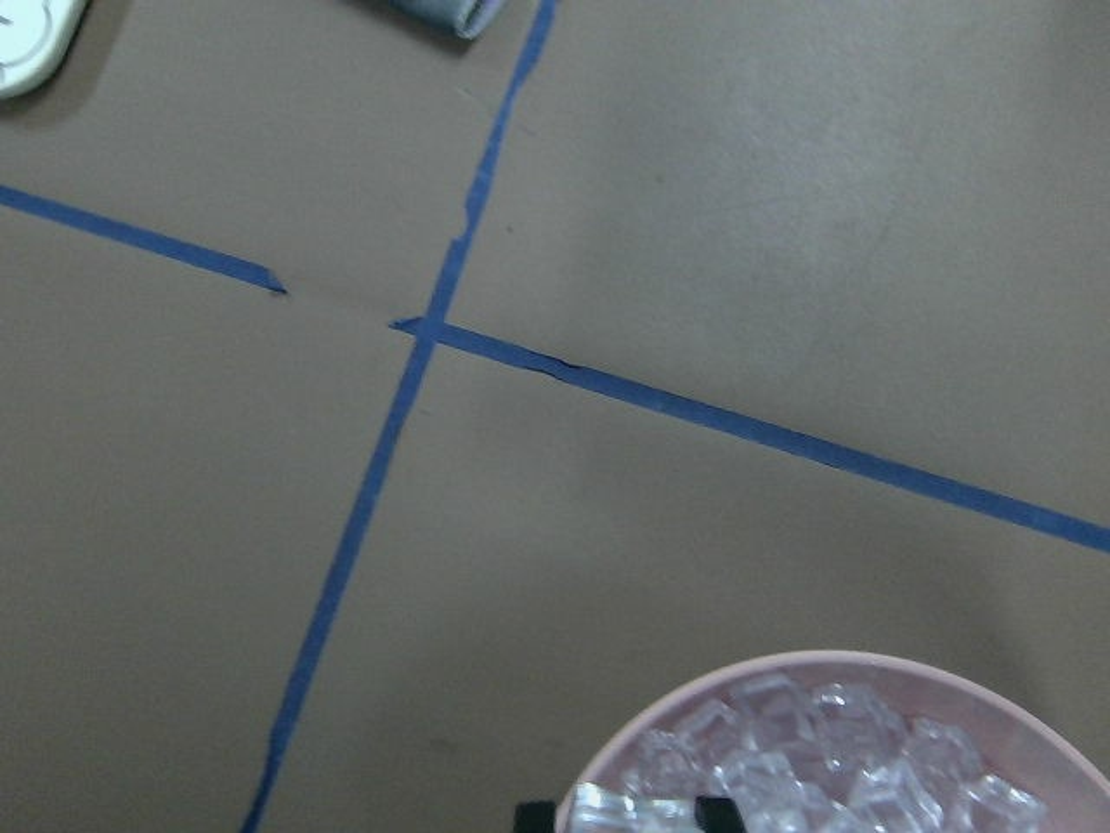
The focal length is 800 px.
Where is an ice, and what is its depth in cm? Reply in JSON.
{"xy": [992, 806], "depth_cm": 27.1}
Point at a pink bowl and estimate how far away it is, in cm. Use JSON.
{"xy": [1024, 750], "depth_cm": 26.9}
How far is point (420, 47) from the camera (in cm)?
41.8
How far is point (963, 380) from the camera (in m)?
0.357
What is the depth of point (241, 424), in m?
0.395
